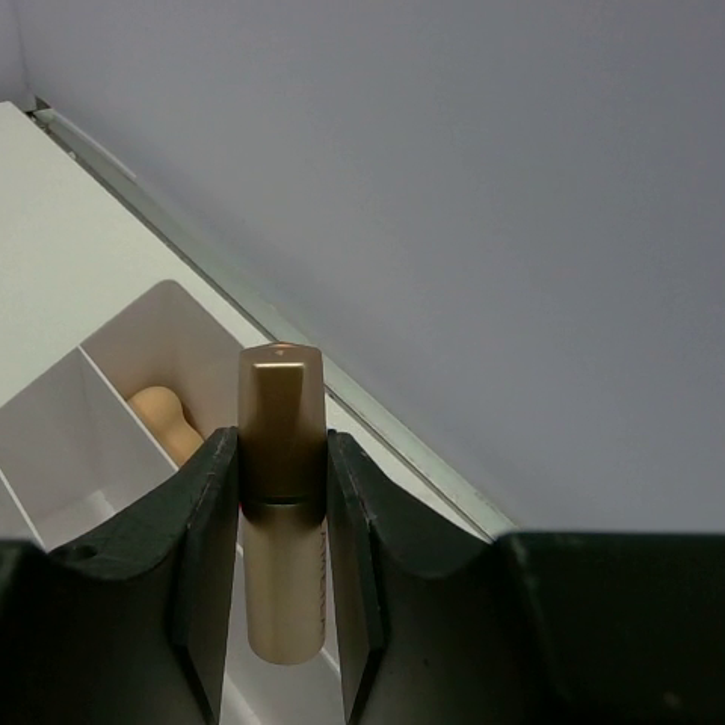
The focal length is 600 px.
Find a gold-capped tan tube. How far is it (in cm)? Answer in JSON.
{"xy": [281, 423], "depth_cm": 12.8}
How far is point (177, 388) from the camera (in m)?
0.303
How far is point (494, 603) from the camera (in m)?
0.037
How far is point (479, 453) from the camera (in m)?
0.379
